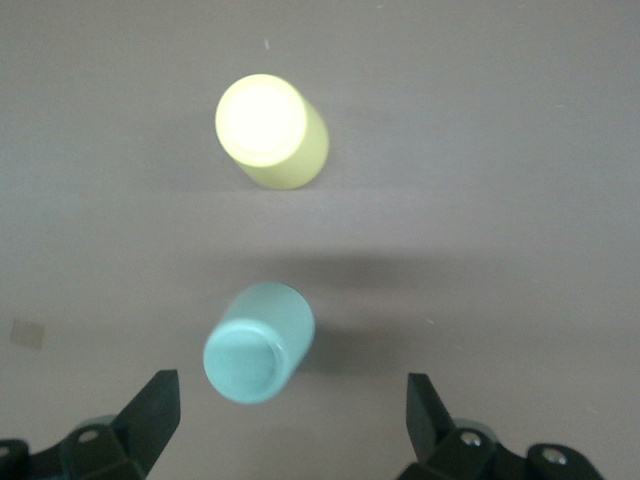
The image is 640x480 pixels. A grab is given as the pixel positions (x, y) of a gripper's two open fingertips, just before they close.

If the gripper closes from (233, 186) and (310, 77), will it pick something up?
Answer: Yes

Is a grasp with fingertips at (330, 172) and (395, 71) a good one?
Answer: No

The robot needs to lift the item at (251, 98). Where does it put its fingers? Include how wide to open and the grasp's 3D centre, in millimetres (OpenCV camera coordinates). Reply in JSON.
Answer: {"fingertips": [[232, 174], [316, 93]], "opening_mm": 79, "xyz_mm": [-33, -72, 262]}

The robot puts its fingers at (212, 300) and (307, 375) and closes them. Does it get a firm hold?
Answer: Yes

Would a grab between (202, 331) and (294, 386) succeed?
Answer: Yes

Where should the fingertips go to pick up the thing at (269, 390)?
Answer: [[210, 306], [309, 369]]

